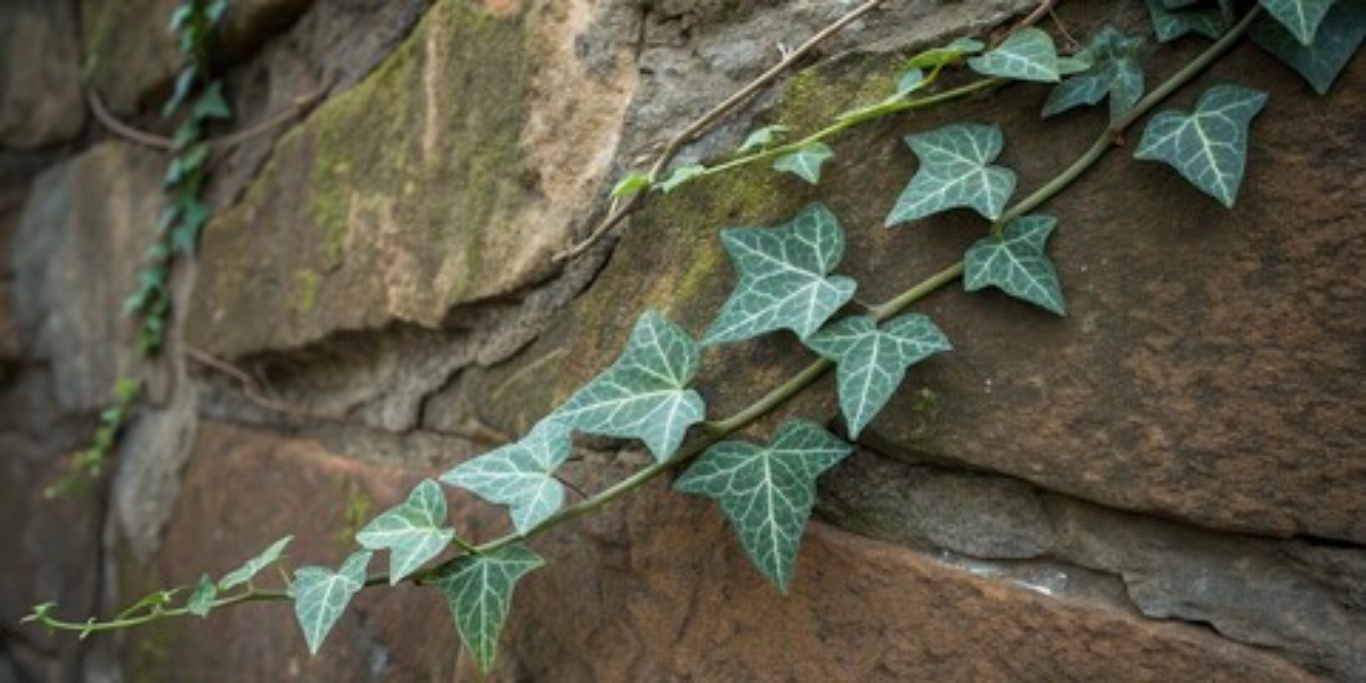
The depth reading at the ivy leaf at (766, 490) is 49 centimetres.
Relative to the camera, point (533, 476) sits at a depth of 52 centimetres.
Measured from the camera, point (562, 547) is 60 centimetres away.
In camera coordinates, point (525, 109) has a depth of 62 centimetres.
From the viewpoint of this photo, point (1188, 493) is 45 centimetres away.
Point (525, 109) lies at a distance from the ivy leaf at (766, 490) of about 22 centimetres.
